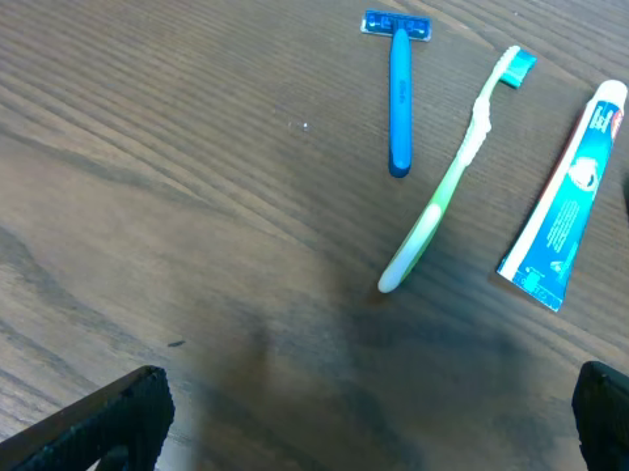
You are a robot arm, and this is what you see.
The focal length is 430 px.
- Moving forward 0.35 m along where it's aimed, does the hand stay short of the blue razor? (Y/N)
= N
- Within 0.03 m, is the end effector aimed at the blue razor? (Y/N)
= N
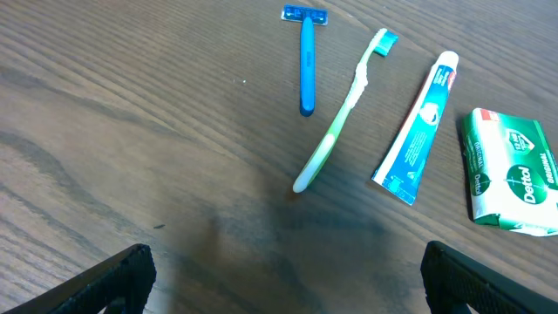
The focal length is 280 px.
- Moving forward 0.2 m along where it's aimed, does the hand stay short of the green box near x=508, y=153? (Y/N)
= N
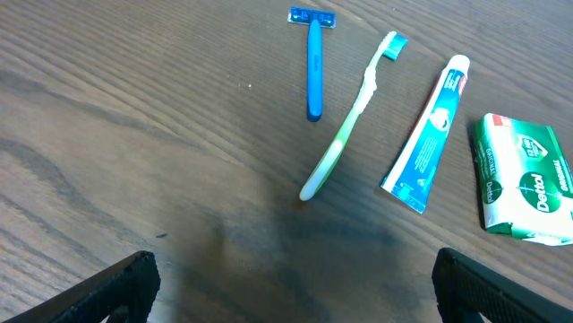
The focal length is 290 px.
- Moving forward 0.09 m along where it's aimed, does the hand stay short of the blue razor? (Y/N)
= Y
